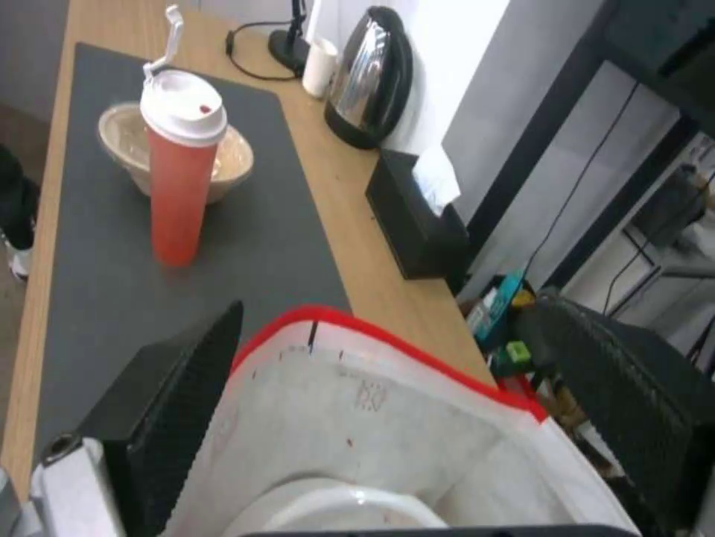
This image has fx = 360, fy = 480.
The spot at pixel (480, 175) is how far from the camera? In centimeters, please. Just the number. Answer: 88.2
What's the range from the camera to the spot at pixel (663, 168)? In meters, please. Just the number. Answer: 1.005
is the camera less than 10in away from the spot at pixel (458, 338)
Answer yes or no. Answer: No
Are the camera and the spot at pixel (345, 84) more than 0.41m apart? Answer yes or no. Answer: Yes
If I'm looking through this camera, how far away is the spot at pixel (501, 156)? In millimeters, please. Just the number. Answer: 863
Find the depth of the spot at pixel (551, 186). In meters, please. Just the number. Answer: 1.002
